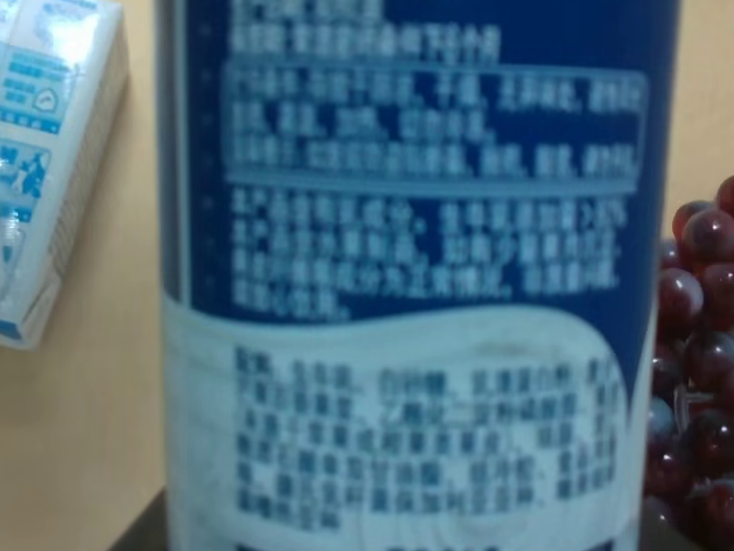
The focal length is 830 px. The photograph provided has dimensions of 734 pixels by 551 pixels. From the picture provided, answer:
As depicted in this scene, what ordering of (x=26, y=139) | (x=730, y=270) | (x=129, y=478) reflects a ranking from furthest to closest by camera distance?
(x=730, y=270), (x=129, y=478), (x=26, y=139)

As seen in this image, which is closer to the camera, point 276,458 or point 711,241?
point 276,458

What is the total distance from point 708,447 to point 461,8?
0.249 meters

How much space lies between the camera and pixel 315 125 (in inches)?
2.50

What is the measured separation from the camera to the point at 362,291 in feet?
0.213

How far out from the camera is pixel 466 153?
0.064 meters

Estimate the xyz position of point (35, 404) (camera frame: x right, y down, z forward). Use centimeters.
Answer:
(-10.7, 4.2, 26.9)

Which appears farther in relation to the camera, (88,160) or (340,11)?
(88,160)

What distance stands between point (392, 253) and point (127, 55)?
24.4cm

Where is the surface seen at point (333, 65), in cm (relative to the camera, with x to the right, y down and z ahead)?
(-0.3, -1.6, 6.3)

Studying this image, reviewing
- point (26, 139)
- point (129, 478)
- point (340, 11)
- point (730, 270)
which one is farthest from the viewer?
point (730, 270)

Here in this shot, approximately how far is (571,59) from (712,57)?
356 millimetres

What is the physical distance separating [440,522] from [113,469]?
0.225 m

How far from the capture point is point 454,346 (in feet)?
0.214

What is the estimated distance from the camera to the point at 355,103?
0.206 ft

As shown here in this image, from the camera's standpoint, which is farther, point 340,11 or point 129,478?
point 129,478

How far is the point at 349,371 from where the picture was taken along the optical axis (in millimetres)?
66

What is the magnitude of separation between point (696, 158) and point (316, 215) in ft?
1.105

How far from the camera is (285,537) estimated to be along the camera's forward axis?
69 mm

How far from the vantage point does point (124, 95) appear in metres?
0.297

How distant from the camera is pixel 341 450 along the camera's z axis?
6.7 centimetres

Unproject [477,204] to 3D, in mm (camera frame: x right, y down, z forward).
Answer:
(8, -5, 64)
